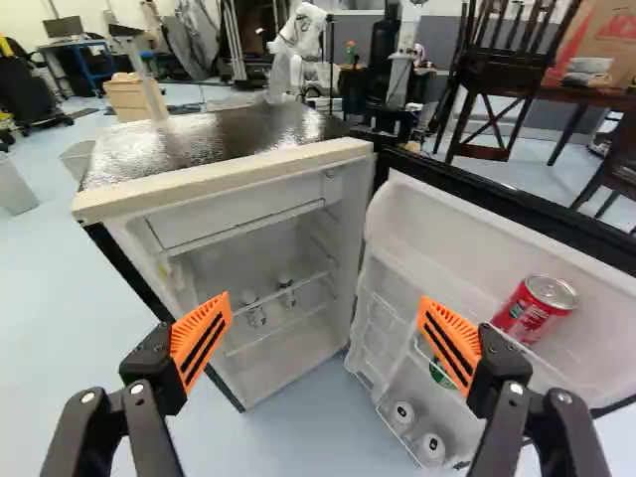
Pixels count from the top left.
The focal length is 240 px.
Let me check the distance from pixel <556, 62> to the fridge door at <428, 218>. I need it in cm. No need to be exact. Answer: 225
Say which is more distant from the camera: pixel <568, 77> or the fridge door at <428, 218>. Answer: pixel <568, 77>
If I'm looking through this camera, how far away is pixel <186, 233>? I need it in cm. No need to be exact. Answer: 39
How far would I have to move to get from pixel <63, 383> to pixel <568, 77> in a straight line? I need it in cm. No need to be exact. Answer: 309
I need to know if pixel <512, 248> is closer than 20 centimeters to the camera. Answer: no
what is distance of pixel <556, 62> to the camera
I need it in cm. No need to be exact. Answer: 159
